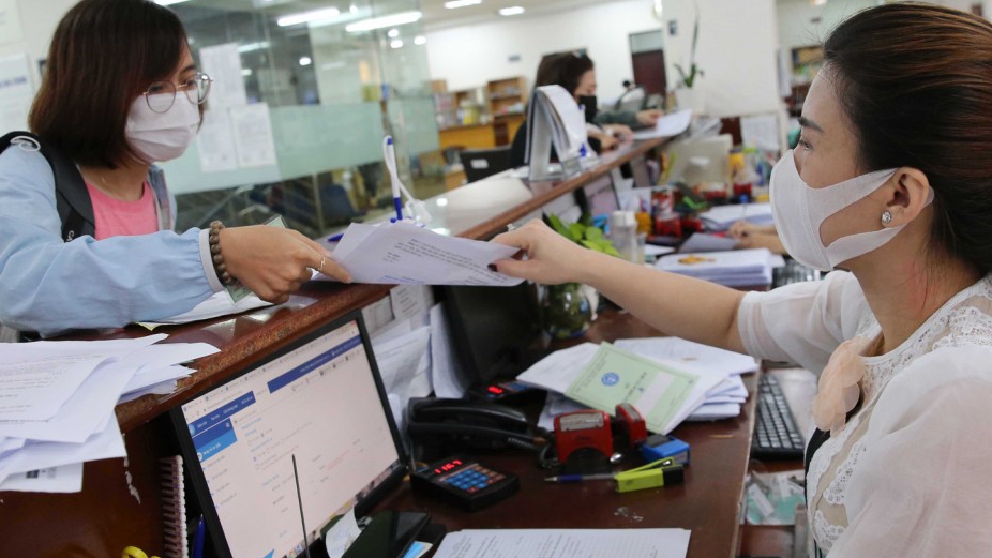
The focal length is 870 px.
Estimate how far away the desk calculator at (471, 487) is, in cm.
135.8
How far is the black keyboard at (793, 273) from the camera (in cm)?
281.1
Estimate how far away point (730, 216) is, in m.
3.314
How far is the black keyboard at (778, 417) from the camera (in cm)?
172.9
